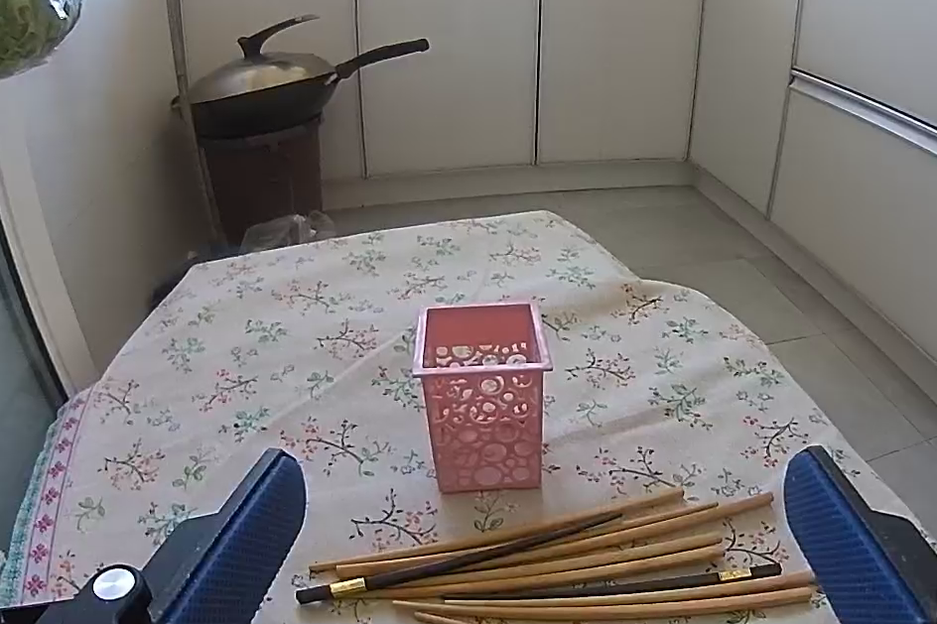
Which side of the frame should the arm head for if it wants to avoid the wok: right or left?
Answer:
right
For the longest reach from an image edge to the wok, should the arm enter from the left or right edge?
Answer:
right
